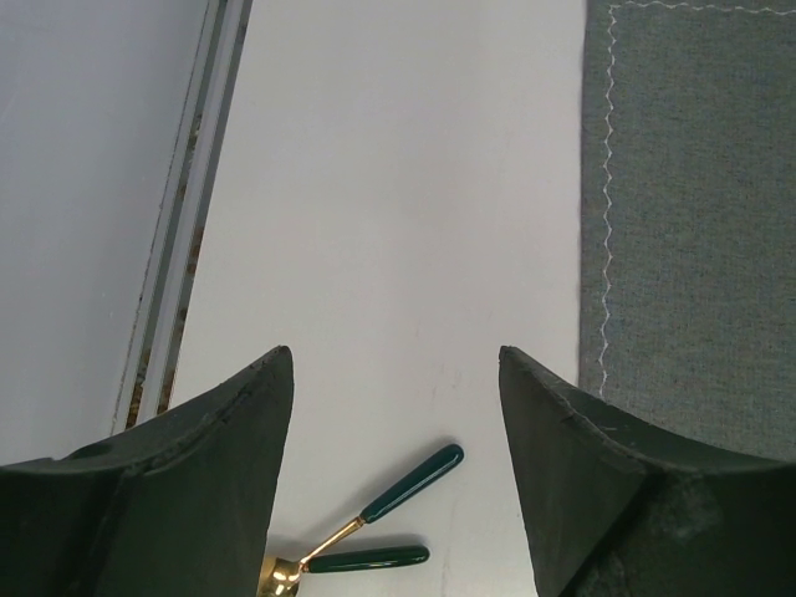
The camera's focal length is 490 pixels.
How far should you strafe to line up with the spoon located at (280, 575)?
8.3 cm left, approximately.
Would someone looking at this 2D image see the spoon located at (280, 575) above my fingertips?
No.
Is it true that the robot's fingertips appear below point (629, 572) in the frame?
No.
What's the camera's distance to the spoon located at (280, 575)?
It's roughly 33.8 cm from the lens.
